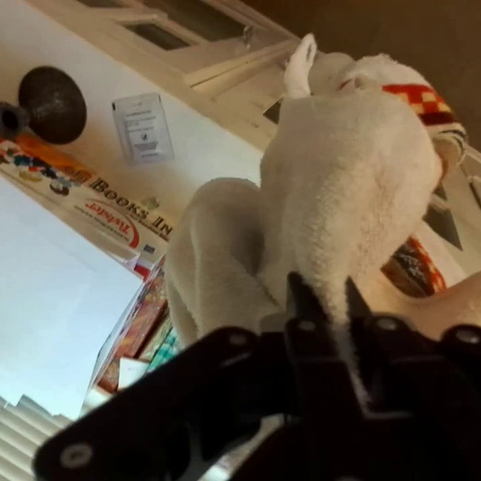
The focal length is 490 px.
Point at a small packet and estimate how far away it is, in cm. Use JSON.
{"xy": [141, 127], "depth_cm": 59.1}
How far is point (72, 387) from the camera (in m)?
0.65
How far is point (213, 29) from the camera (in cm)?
102.1
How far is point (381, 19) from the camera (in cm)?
141.7
